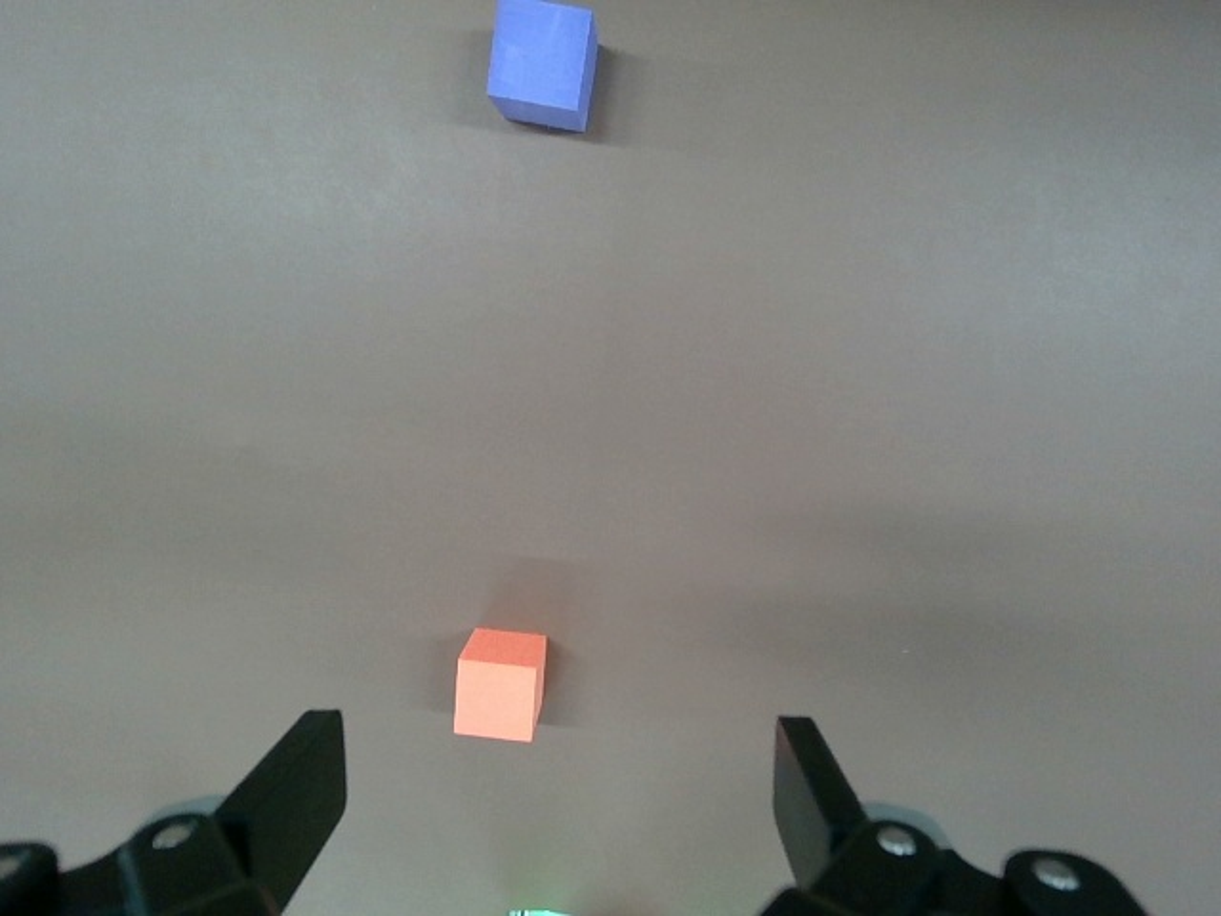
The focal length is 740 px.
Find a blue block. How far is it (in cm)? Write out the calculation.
Location: (544, 42)
Edge pixels: (490, 55), (594, 71)
Apparent size = sqrt((594 - 490)**2 + (71 - 55)**2) = 105 px
True size ~ 6.6 cm
Depth = focal length * true size / apparent size = 740 * 6.6 / 105 = 46.5 cm
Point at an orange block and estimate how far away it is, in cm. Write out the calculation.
Location: (502, 663)
Edge pixels: (493, 738), (505, 632)
Apparent size = sqrt((505 - 493)**2 + (738 - 632)**2) = 107 px
True size ~ 8.1 cm
Depth = focal length * true size / apparent size = 740 * 8.1 / 107 = 56.0 cm
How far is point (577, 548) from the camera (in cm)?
58.9
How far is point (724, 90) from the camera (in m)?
0.518
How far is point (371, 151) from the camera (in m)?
0.535
